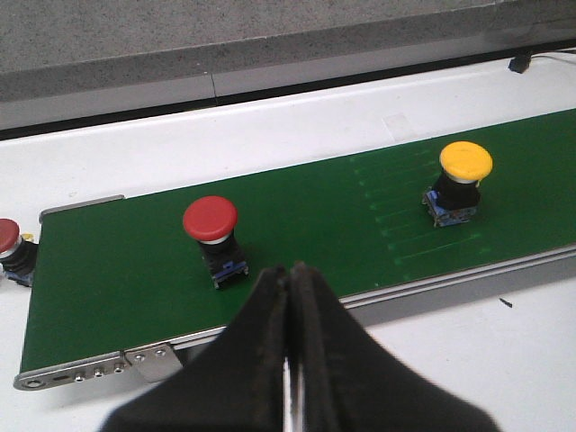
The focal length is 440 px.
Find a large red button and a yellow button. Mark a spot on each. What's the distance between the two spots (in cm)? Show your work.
Large red button: pixel (211, 216), depth ≈ 31.0 cm
Yellow button: pixel (464, 159), depth ≈ 33.2 cm
Gap in the image plane ≈ 19.1 cm
Depth gap = 33.2 − 31.0 = 2.2 cm
Distance = √(gap in the image plane² + depth gap²) = √(19.1² + 2.2²) = 19.2 cm
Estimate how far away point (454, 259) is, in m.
0.359
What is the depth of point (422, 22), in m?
0.549
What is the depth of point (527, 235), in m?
0.370
